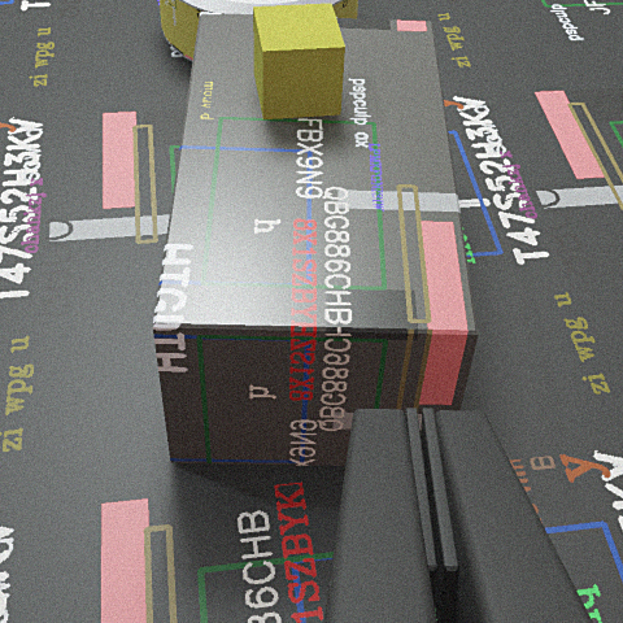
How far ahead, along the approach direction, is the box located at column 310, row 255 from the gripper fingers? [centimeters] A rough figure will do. 13 cm
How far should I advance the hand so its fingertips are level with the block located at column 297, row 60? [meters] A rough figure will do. 0.17 m
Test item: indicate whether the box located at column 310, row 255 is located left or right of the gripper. left
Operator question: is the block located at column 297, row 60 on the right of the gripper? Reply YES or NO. NO
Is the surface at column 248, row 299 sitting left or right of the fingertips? left
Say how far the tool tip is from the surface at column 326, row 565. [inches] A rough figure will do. 6 in
